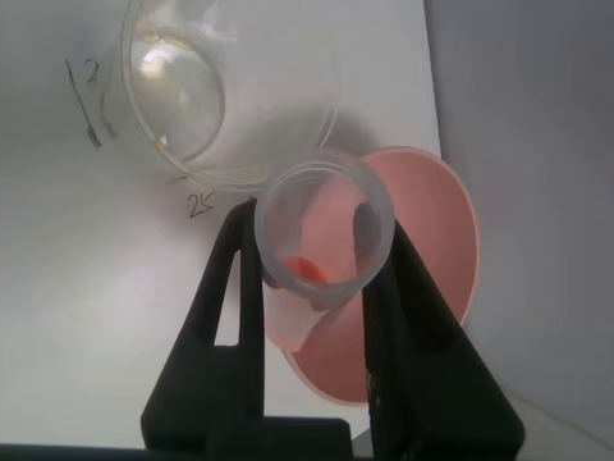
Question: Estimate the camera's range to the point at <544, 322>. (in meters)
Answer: 0.332 m

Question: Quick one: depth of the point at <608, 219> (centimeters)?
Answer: 26.8 cm

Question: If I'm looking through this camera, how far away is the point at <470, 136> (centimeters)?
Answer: 32.6 cm

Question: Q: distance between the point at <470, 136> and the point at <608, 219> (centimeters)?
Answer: 10.6 cm

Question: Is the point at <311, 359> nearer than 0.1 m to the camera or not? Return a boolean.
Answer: false

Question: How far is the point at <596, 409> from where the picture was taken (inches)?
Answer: 12.7 in

